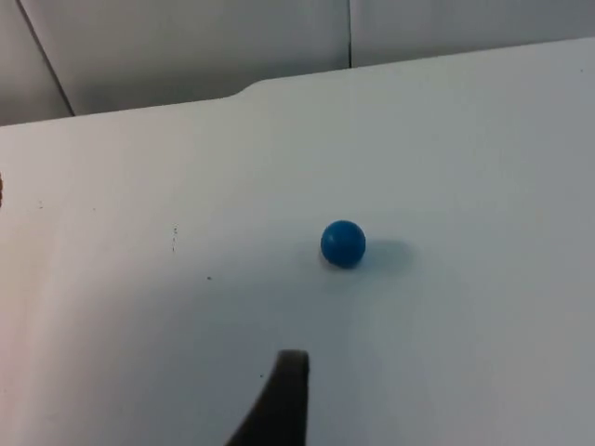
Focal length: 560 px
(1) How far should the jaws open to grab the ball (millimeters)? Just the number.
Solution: 41
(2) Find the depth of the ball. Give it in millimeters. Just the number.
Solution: 512
